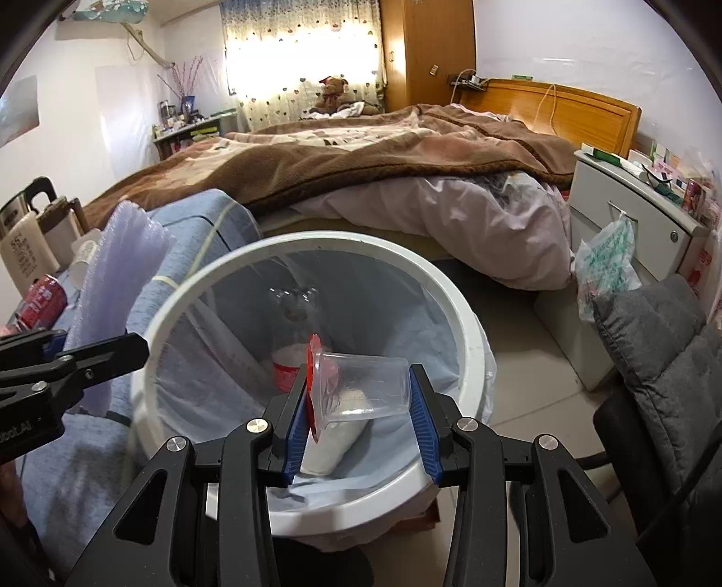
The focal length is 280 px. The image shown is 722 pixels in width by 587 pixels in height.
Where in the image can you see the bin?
(469, 343)

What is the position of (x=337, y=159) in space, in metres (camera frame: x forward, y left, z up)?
(0.560, 0.047, 0.323)

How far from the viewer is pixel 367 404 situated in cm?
10.2

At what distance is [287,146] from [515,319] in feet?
2.834

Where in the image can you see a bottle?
[293, 343]

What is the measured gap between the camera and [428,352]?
8.13 inches

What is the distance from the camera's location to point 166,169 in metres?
0.958

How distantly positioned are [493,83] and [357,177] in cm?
150.6

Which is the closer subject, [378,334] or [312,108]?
[378,334]

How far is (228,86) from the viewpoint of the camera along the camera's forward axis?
72.03 inches

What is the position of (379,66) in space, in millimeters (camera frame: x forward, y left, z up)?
(1831, -184, 2160)

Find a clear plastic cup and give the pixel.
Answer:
[361,389]

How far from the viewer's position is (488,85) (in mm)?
1212

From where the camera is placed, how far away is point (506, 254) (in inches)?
24.39

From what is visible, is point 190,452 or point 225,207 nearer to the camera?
point 190,452

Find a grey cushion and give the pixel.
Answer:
[654, 352]

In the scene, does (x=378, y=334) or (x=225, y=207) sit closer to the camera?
(x=378, y=334)

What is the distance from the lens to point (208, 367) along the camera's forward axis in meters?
0.218

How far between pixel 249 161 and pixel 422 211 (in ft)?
1.387

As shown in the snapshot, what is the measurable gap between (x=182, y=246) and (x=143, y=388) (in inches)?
8.18

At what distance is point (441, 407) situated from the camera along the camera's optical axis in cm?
8.9
